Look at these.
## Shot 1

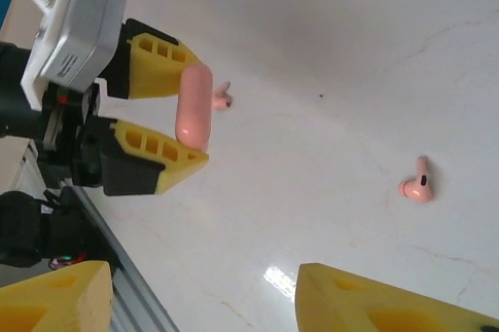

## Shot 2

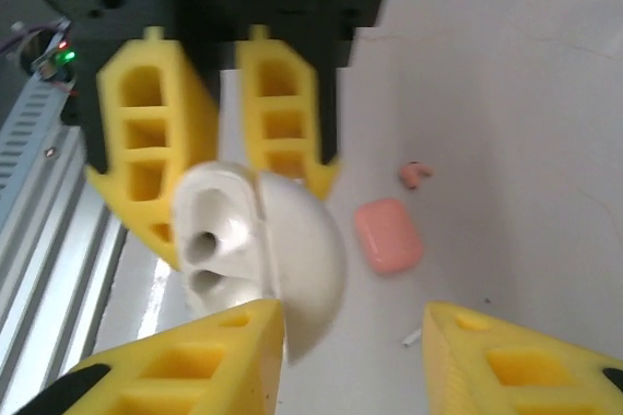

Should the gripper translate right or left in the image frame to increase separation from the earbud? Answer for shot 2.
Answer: left
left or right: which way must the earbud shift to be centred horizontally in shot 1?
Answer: left
